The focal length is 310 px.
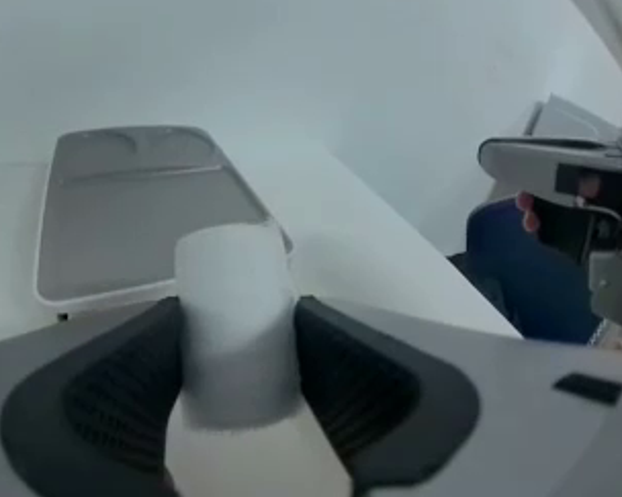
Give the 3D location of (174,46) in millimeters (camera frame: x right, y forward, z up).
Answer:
(-176, 324, 269)

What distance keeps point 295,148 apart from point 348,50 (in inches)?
8.09

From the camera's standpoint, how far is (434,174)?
903mm

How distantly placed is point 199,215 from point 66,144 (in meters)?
0.195

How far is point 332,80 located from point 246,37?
0.612ft

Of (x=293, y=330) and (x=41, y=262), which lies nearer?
(x=293, y=330)

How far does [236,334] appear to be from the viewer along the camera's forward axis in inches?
3.81

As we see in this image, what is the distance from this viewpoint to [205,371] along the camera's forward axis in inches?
3.83

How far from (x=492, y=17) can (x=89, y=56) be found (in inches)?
34.64

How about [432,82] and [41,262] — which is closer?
[41,262]

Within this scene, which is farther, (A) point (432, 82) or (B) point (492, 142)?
(A) point (432, 82)

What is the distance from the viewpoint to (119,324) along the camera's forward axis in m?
0.075

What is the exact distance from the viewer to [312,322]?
0.322 feet

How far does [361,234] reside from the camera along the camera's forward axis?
443 mm

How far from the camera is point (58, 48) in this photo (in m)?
0.242

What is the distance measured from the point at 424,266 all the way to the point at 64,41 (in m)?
0.558

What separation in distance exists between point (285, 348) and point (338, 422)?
0.028m

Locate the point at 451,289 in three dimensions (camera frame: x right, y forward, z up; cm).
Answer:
(17.8, 41.0, -5.7)

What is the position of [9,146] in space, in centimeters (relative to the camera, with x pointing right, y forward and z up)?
(-42.4, 28.8, 11.8)

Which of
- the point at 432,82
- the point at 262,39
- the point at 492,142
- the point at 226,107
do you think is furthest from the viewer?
the point at 432,82

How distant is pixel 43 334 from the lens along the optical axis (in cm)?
6.0

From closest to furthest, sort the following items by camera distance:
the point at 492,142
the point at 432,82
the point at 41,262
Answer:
1. the point at 41,262
2. the point at 492,142
3. the point at 432,82

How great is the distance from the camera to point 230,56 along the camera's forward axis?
1.231ft
